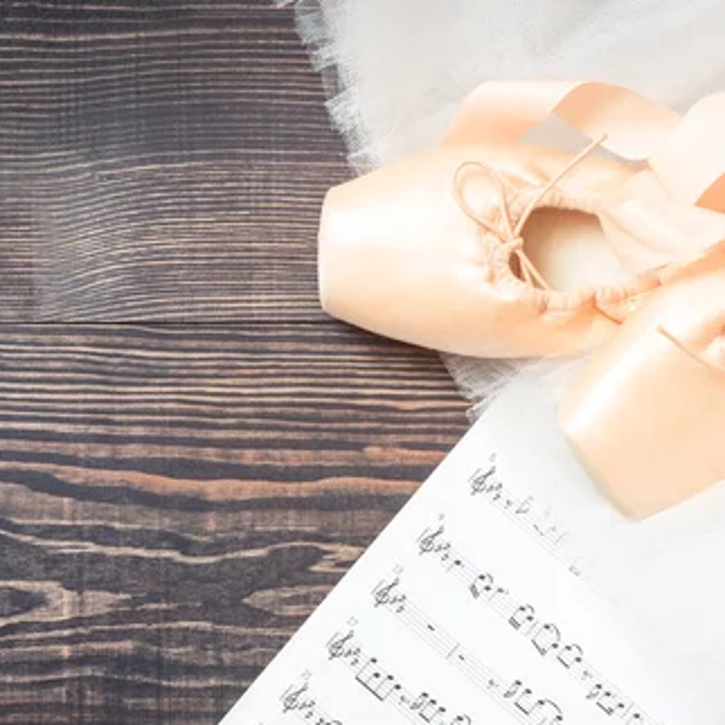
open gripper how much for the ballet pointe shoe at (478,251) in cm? 8.9 centimeters
